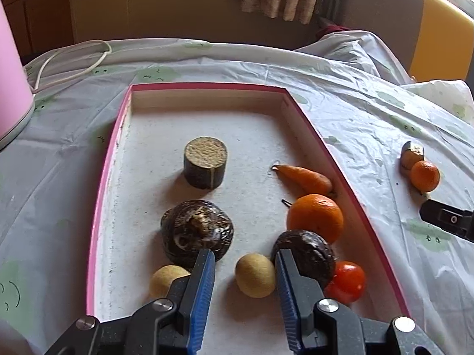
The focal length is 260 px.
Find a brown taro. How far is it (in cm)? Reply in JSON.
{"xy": [195, 230], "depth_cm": 15.6}
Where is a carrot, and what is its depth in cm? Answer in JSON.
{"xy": [305, 178], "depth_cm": 22.1}
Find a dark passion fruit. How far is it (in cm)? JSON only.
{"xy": [307, 251], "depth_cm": 14.4}
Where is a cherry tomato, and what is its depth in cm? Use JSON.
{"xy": [349, 280], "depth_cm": 14.8}
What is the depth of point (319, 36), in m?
0.82
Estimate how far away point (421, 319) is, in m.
0.15
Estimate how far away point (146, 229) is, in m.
0.18
